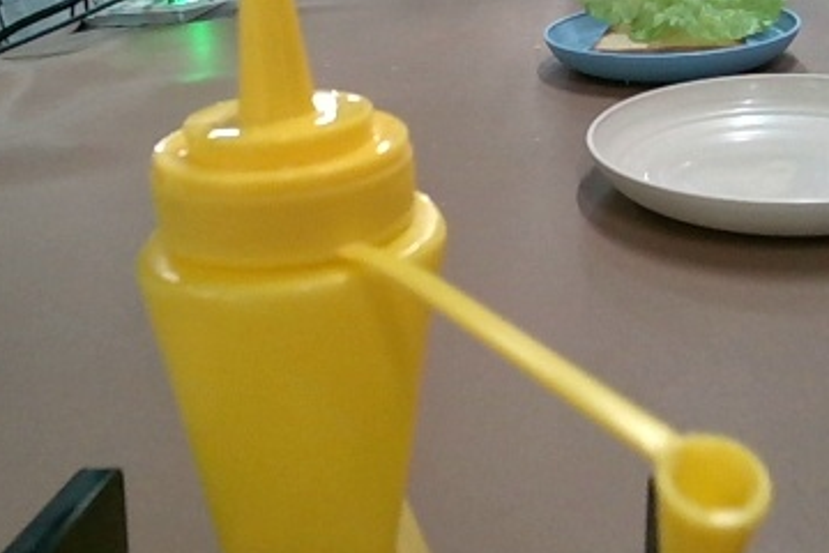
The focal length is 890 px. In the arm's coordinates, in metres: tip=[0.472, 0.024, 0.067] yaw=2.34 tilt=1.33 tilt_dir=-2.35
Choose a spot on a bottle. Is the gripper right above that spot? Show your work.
Bottle: pixel (295, 351)
Where the gripper would land: (401, 535)
Offset right in the picture ≈ -0.007 m
Offset up in the picture ≈ -0.021 m (measured parallel to the ground, though from here the point appears above the landing spot)
Picture right, in the arm's axes = (cos(yaw), sin(yaw)) = (cos(2.34), sin(2.34)) = (-0.696, 0.718)
Picture up, in the arm's axes = (-sin(yaw), cos(yaw)) = (-0.718, -0.696)
Move = offset right × picture right + offset up × picture up = -0.007 × (-0.696, 0.718) + (-0.021) × (-0.718, -0.696) = (0.020, 0.010) m
Target = tip + move = (0.472, 0.024) + (0.020, 0.010) = (0.492, 0.034) m
Distance to move = √(0.020² + 0.010²) = 0.022 m
Lined up (within 0.02 m)? 0.022 ≥ 0.02, so no
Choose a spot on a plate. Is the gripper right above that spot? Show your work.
Plate: pixel (756, 153)
Where the gripper would land: (401, 535)
Offset right in the picture ≈ 0.174 m
Offset up in the picture ≈ 0.323 m
Picture right, in the arm's axes = (cos(yaw), sin(yaw)) = (cos(2.34), sin(2.34)) = (-0.696, 0.718)
Picture up, in the arm's axes = (-sin(yaw), cos(yaw)) = (-0.718, -0.696)
Move = offset right × picture right + offset up × picture up = 0.174 × (-0.696, 0.718) + 0.323 × (-0.718, -0.696) = (-0.353, -0.100) m
Target = tip + move = (0.472, 0.024) + (-0.353, -0.100) = (0.119, -0.076) m
Distance to move = √((-0.353)² + (-0.100)²) = 0.367 m
Lined up (within 0.02 m)? 0.367 ≥ 0.02, so no
